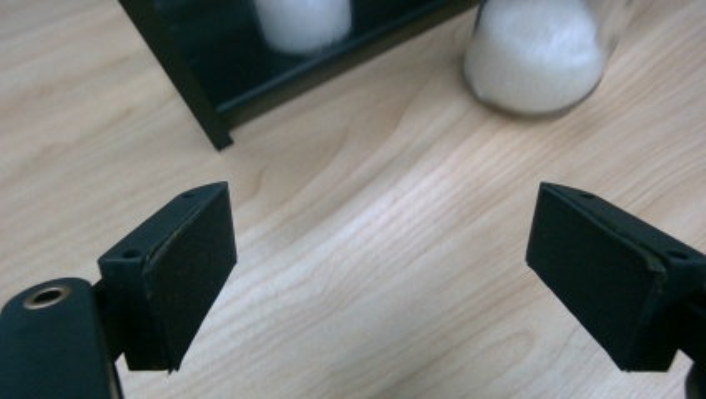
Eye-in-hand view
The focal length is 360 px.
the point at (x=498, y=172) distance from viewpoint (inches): 7
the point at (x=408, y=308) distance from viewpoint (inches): 6
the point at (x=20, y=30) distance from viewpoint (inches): 12
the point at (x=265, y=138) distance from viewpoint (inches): 8
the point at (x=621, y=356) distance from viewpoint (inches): 3
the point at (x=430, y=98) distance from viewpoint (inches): 8
